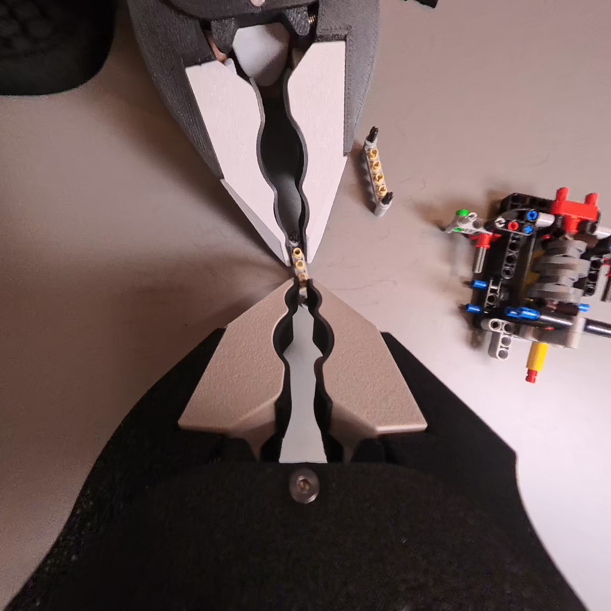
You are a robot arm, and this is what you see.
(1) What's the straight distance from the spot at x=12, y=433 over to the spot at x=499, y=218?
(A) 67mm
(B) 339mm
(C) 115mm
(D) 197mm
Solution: (B)
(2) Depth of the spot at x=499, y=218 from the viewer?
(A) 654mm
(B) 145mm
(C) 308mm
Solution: (B)
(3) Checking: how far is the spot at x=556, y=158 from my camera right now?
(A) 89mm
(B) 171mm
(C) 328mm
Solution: (B)
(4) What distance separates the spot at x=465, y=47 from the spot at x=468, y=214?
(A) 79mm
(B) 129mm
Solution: (B)
